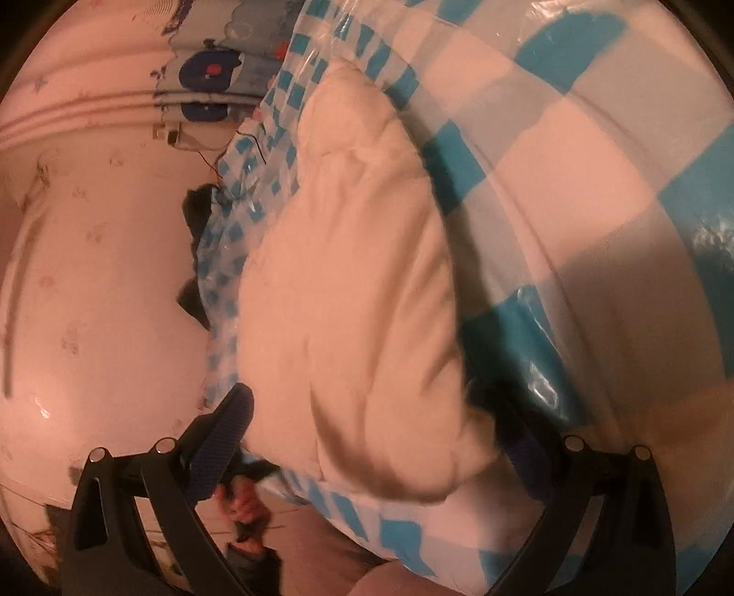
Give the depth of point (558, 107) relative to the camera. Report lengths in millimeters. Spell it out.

seventy-one millimetres

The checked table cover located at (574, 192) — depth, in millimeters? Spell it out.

seventy-three millimetres

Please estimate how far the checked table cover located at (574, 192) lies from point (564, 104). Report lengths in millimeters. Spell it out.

thirty-nine millimetres

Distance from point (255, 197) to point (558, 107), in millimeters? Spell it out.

seven hundred eighty-two millimetres

